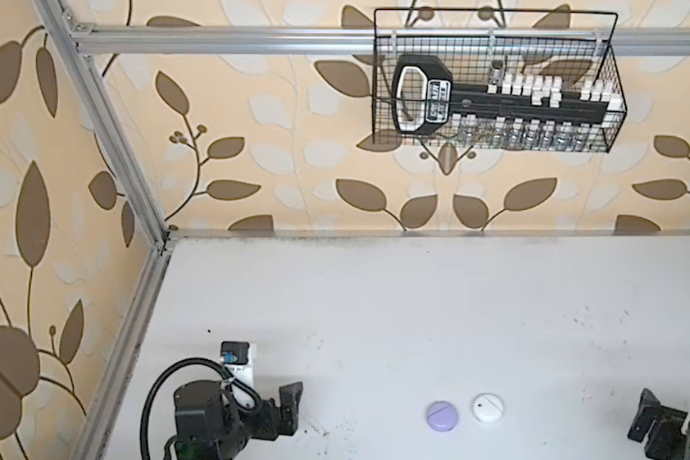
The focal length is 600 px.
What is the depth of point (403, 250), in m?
1.217
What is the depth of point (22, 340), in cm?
86.2
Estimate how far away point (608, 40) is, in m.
0.908
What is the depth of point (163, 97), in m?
1.031
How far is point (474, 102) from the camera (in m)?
0.858
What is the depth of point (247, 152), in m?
1.113
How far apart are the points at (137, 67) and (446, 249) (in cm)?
63.4
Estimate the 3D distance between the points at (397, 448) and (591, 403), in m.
0.326
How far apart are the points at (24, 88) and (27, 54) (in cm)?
5.5
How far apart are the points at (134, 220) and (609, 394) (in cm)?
95.8
